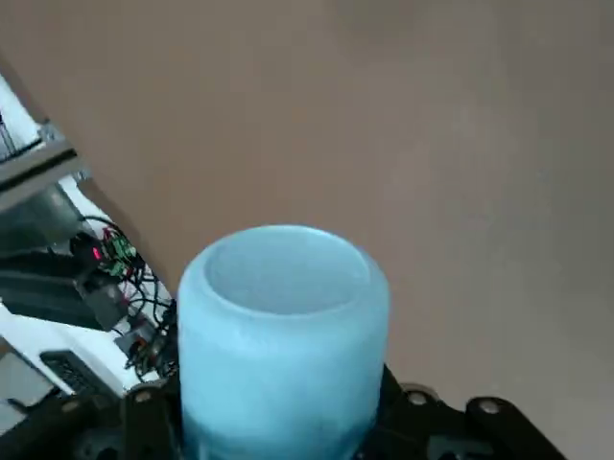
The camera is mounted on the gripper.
In the depth comparison of the surface at x=131, y=201 and the surface at x=529, y=233, the closer one is the surface at x=529, y=233.
In the depth comparison of the surface at x=524, y=345 and the surface at x=64, y=274, the closer one is the surface at x=524, y=345.
In the depth comparison of the surface at x=585, y=172 and the surface at x=76, y=54, the closer one is the surface at x=585, y=172.
In camera coordinates, the surface at x=327, y=240 has a depth of 11 centimeters.
The surface at x=529, y=233 lies at a distance from the surface at x=524, y=345 of about 16 centimeters.
